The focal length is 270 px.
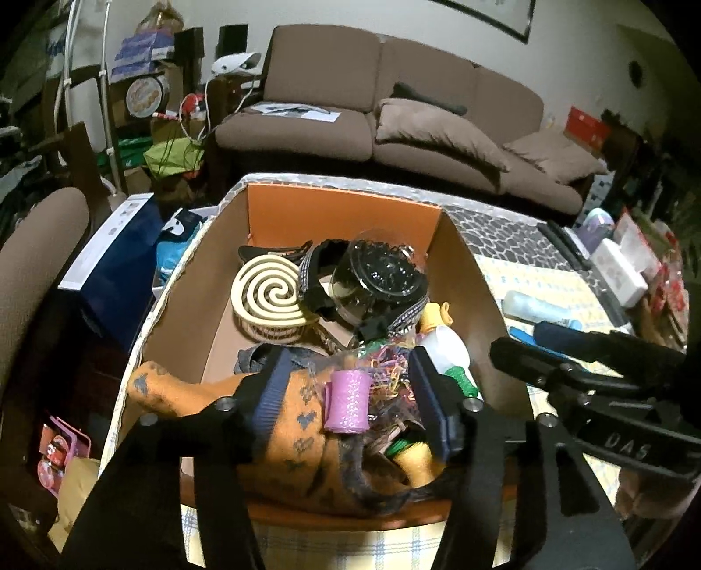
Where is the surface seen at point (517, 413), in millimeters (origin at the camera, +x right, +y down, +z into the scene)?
(115, 89, 143)

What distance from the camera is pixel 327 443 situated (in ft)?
0.386

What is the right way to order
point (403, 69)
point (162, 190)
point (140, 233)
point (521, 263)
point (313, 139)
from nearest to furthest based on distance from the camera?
point (521, 263) → point (140, 233) → point (313, 139) → point (162, 190) → point (403, 69)

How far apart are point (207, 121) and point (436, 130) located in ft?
2.802

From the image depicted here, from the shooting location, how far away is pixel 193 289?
18.7 centimetres

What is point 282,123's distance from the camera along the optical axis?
0.826 meters

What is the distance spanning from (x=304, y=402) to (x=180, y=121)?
1214 mm

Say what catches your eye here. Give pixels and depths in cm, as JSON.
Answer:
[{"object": "cream spiral basket", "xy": [270, 303], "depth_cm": 23.5}, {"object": "ribbed pink roller", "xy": [348, 406], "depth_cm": 12.0}, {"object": "black domed lid", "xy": [379, 281], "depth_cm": 22.4}, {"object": "cardboard box", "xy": [476, 281], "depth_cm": 22.9}, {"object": "orange patterned sock", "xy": [302, 421], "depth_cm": 12.2}]

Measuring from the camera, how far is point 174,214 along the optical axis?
70.8 cm

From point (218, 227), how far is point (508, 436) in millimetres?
254

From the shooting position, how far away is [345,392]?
0.407 ft

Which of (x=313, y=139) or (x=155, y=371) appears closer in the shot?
(x=155, y=371)

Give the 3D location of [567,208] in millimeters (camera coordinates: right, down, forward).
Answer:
(1144, -390, 1033)

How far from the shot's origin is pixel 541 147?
3.742 ft

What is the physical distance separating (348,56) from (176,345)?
5.017 ft

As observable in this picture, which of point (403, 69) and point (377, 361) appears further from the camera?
point (403, 69)

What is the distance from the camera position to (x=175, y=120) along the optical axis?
81.5cm

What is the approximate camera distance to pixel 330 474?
4.27 inches
